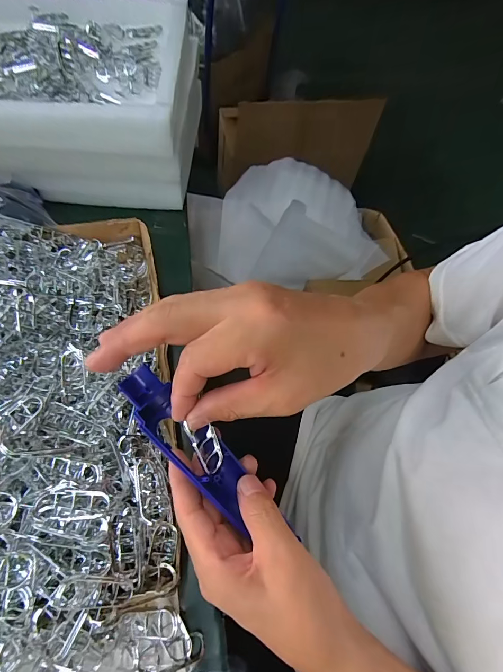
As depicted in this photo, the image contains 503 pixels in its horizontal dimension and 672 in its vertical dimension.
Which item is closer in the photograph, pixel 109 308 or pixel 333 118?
pixel 109 308

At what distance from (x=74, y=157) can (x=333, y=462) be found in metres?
0.498

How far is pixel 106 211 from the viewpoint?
0.551m

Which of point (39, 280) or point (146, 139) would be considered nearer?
point (39, 280)

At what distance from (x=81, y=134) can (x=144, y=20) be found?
0.877 feet

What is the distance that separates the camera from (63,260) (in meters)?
0.407

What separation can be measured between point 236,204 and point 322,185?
275mm

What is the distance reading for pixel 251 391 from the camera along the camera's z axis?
205mm

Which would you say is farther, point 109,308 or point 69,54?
point 69,54

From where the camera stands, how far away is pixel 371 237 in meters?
1.206

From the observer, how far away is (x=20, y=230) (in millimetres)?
431

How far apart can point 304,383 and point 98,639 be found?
245 millimetres

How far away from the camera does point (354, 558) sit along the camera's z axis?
0.307 m

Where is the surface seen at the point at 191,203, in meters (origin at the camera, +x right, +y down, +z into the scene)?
(-0.197, -0.389, 1.139)

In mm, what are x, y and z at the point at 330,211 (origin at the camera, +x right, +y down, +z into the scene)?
(226, -365, 1195)

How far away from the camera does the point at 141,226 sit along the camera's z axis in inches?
18.25

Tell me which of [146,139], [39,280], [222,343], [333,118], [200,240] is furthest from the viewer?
[333,118]

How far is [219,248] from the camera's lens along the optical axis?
1.229 metres

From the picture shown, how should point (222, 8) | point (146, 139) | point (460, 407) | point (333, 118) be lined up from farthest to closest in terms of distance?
point (222, 8), point (333, 118), point (146, 139), point (460, 407)

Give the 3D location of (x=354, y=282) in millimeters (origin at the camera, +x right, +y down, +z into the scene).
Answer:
(220, -106, 844)

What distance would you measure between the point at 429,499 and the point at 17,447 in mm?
327

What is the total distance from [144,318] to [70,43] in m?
0.518

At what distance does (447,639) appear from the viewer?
0.243 meters
